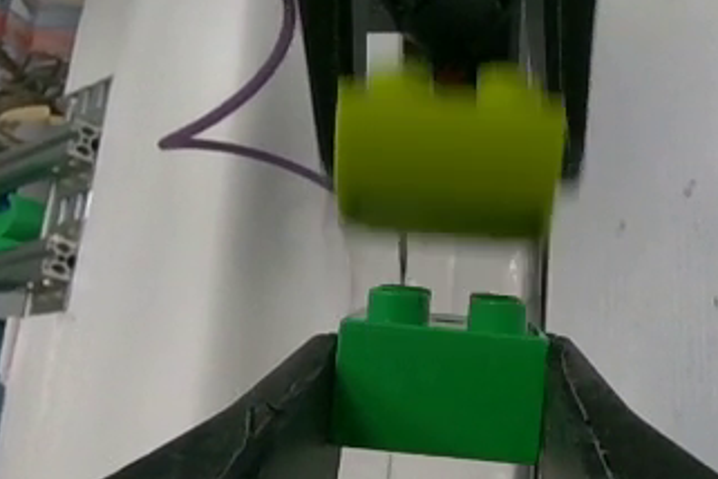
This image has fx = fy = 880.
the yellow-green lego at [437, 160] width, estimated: 0.021 m
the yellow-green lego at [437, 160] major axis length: 0.031 m
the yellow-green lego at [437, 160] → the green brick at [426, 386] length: 0.035 m
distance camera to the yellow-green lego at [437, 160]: 0.122 m
